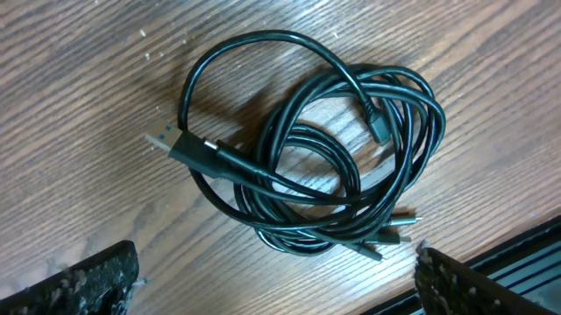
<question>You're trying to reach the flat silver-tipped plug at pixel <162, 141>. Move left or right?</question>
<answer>Left</answer>
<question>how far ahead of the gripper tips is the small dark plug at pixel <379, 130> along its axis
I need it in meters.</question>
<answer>0.090 meters</answer>
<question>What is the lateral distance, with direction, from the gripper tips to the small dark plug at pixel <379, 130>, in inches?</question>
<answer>2.3 inches to the right</answer>
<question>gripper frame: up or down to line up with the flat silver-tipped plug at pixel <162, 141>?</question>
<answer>Up</answer>
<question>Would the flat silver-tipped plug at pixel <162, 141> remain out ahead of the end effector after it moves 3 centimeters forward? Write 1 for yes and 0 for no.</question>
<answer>1</answer>
